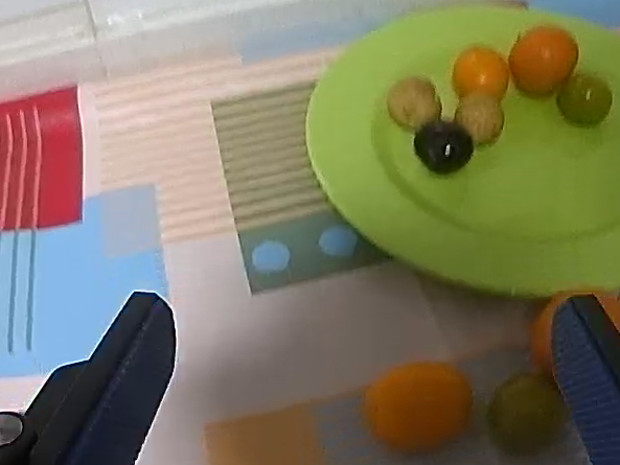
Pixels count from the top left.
**Question:** Under the rule 'ignore the green fruit @ x=524, y=415 unless it is the nearer of it and the large orange @ x=547, y=52 to the lens', is the green fruit @ x=524, y=415 ignored?
**Answer:** no

**Question:** Moving the large orange @ x=547, y=52 which way, right or left, would make it less off-centre in the picture?
**Answer:** left

**Question:** Trimming the picture strip by strip from its top, does the green fruit @ x=524, y=415 survive longer than the large orange @ x=547, y=52?
**Answer:** yes

